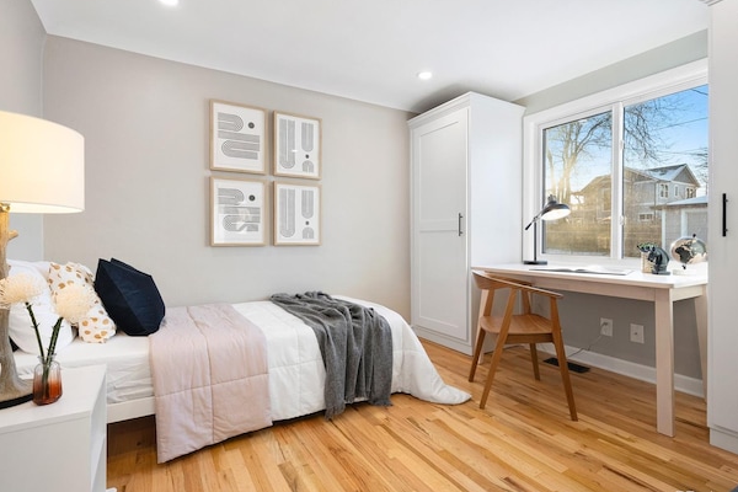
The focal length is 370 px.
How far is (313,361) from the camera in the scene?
205 cm

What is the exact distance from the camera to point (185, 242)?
2.73 m

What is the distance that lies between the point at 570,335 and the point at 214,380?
2761mm

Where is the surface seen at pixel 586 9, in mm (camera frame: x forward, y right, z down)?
(2171, 1270, -1388)

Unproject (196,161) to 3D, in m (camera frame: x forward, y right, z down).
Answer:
(2.76, -1.32, -0.64)

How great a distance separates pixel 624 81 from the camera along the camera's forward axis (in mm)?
2739

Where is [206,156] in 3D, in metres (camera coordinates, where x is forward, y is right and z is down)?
(2.79, -1.26, -0.69)

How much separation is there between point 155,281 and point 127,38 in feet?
5.44

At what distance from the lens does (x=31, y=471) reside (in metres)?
0.95

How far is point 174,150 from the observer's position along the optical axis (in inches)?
106

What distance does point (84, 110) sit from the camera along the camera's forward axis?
2397 mm

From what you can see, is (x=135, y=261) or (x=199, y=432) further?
(x=135, y=261)

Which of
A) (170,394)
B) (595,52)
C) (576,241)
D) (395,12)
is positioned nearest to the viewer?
(170,394)

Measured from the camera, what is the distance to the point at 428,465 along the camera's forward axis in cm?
166

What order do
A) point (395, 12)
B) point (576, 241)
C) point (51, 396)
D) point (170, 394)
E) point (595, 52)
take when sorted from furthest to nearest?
point (576, 241), point (595, 52), point (395, 12), point (170, 394), point (51, 396)

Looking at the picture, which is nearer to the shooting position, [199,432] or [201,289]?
[199,432]

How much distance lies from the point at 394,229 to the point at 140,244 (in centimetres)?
220

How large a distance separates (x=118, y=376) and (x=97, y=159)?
1602 mm

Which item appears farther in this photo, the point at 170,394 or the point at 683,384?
the point at 683,384

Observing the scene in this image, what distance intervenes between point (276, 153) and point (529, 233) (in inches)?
93.9

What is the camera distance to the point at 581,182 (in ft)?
10.2

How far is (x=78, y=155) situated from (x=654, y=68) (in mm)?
3362

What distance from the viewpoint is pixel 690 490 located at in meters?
1.50
